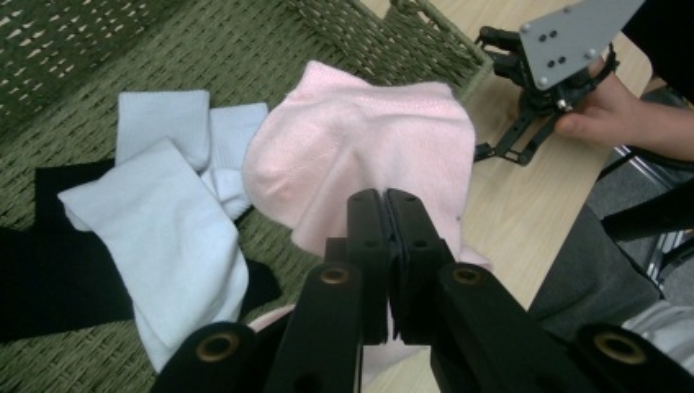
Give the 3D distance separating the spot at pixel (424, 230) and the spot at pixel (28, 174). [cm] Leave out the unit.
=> 31.4
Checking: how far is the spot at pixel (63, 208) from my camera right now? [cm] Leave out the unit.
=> 25.6
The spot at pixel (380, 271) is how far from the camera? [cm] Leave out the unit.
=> 7.9
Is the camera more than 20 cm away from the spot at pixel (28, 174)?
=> Yes.
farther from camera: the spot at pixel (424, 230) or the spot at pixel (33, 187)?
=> spot at pixel (33, 187)
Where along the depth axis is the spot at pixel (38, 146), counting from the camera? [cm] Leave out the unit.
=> 27.0
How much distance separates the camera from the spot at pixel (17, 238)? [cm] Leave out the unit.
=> 23.7
